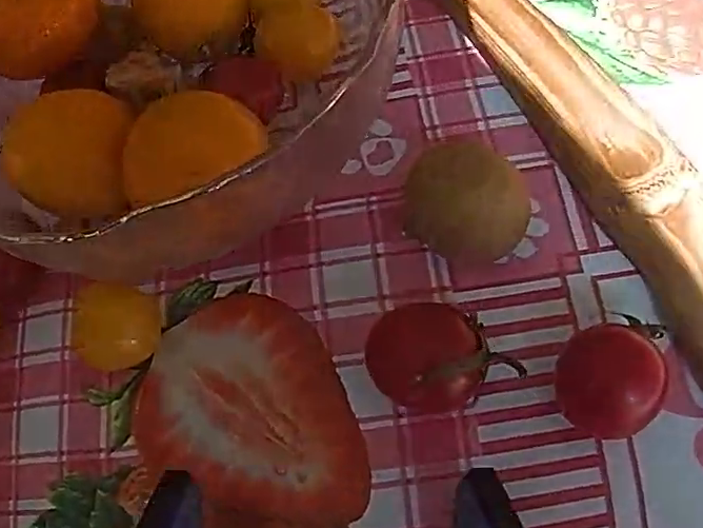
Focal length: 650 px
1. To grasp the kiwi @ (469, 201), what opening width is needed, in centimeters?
2.8 cm wide.
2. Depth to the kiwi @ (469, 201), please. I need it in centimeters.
Looks like 12.6 cm.
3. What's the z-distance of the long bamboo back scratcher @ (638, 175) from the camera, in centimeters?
That's 13.2 cm.
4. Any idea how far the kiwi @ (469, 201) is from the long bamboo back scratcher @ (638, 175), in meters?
roughly 0.043 m
